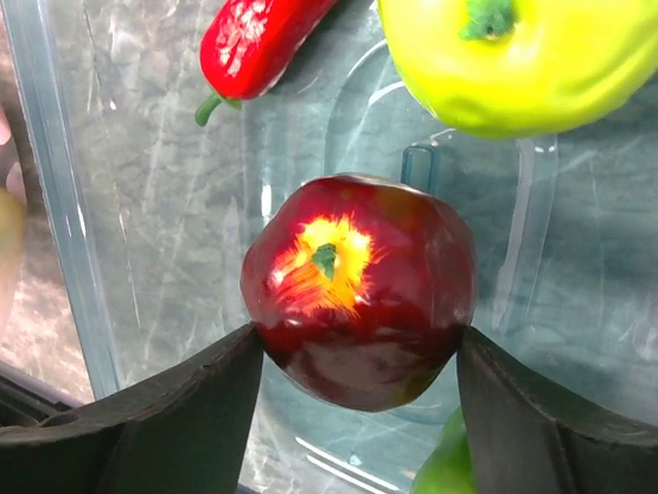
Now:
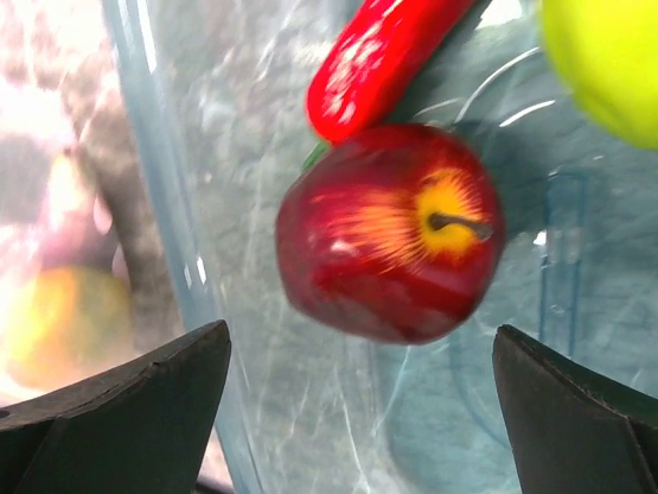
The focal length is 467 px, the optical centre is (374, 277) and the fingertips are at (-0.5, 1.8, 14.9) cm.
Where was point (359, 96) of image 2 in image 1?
[245, 52]
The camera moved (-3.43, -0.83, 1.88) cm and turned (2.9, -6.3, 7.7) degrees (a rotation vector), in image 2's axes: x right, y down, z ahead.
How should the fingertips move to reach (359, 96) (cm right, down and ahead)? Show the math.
Match in image 1: (245, 52)
Lens distortion: small
Corrected for the turn = (245, 52) rotated by (-2.9, 6.3, -7.7) degrees = (275, 101)
Disparity in x = 275 − 359 = -84 px
Pixels from centre = 275 − 374 = -99 px
Depth = (focal length × move right − pixels from centre × move ahead) / disparity = (467 × (-3.43) − (-99) × 1.88) / (-84) = (-1601.81 − (-186.12)) / (-84) = -1415.69 / (-84) = 16.9 cm
Right of the camera = (x − centre x) × depth / focal length = (359 − 374) × 16.9 / 467 = -0.5 cm
Down from the camera = (y − centre y) × depth / focal length = (96 − 277) × 16.9 / 467 = -6.6 cm
From the fingertips = (right, down, depth) − fingertips = (-0.5, -6.6, 16.9) − (-0.5, 1.8, 14.9) = (0.0, -8.4, 2.0) cm
If I closed now, would that point be between the fingertips? no
